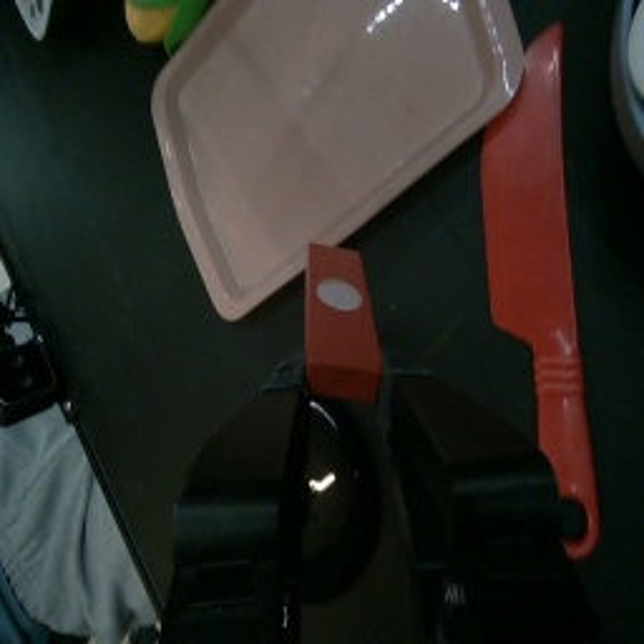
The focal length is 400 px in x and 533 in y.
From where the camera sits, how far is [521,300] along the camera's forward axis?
0.699ft

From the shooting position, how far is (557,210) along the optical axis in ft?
0.665

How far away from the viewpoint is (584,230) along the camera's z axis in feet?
0.654

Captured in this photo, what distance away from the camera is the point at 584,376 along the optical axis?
0.666 ft

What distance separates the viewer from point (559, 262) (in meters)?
0.204

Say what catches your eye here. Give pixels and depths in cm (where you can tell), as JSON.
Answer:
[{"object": "salmon", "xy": [343, 325]}, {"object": "pink plate", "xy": [323, 144]}, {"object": "red knife", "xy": [539, 272], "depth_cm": 20.8}]

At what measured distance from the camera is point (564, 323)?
0.205 m
